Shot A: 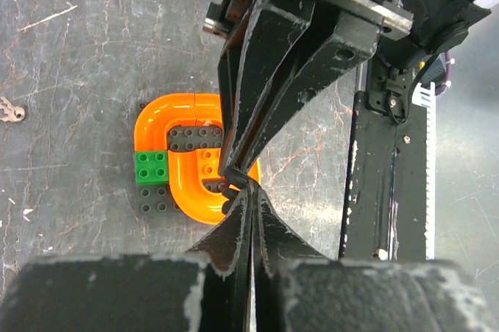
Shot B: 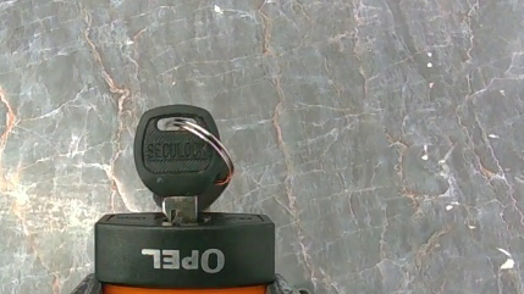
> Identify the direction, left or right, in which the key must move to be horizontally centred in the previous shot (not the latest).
right
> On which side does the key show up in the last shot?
left
